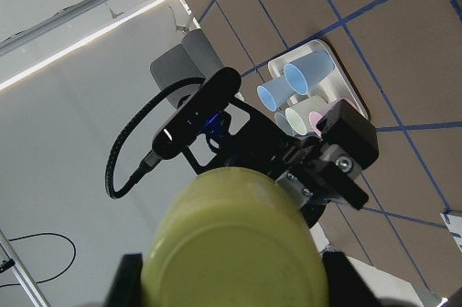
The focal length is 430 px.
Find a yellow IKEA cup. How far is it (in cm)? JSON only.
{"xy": [232, 269], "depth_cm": 13.3}
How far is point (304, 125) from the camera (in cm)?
100.5
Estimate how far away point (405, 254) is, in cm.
110.4
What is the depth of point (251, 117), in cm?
31.2
